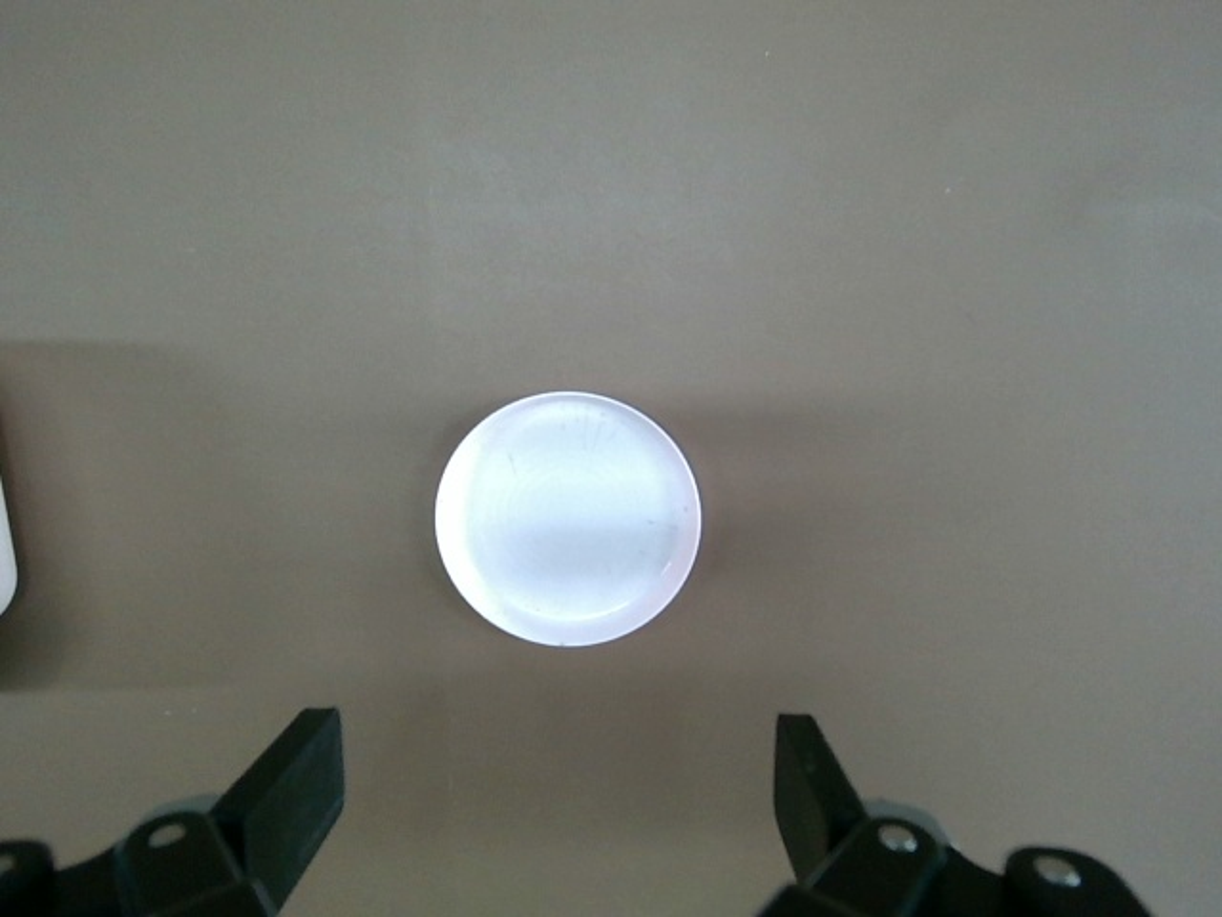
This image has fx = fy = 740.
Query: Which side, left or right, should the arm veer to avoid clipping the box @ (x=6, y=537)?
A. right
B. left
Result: A
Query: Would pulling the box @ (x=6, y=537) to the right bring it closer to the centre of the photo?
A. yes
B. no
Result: A
